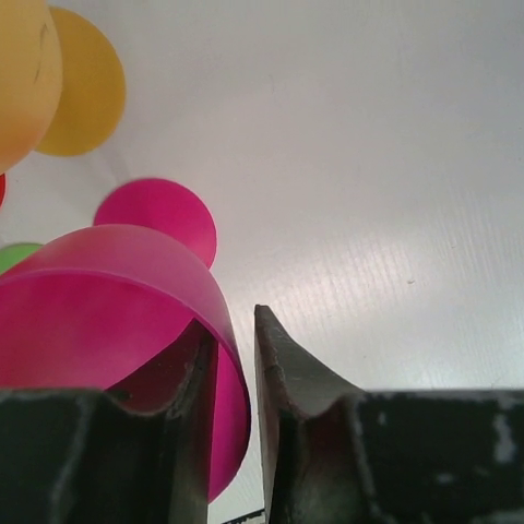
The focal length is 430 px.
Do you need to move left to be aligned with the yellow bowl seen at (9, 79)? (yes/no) yes
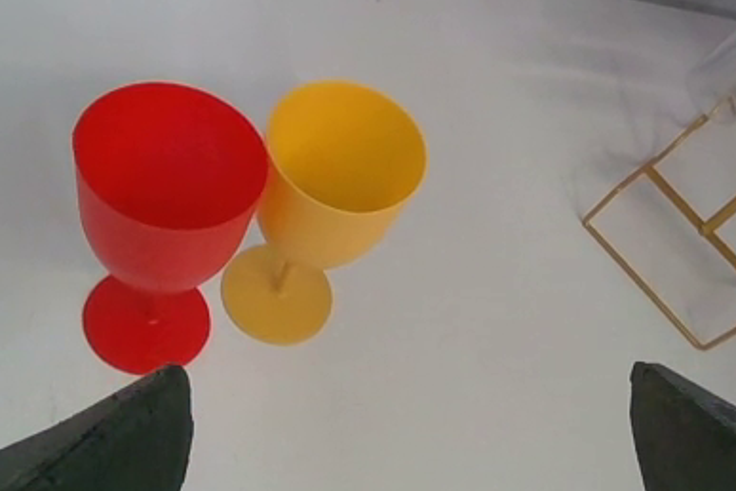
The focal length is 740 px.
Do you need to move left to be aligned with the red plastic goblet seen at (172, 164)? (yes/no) yes
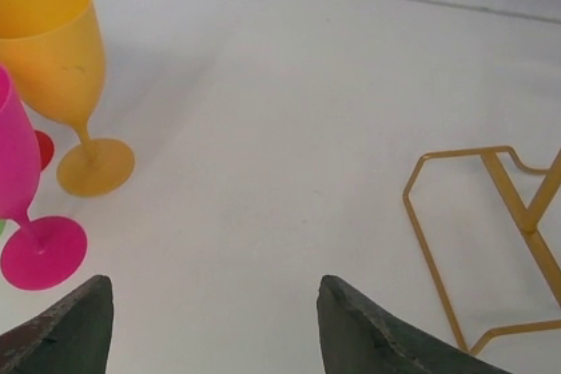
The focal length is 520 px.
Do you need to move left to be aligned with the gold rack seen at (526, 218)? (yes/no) no
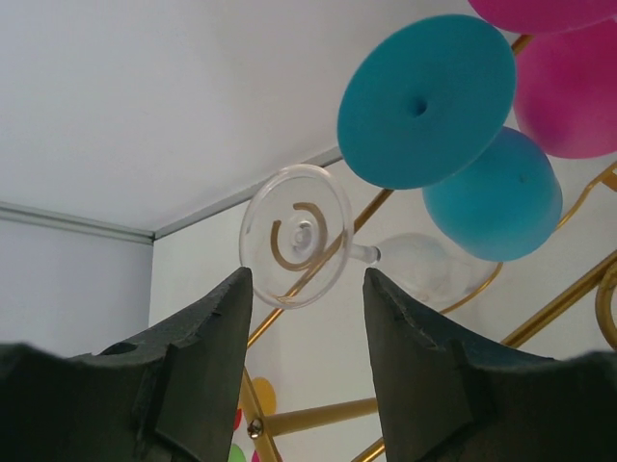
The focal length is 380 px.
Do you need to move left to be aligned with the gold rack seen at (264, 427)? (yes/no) yes
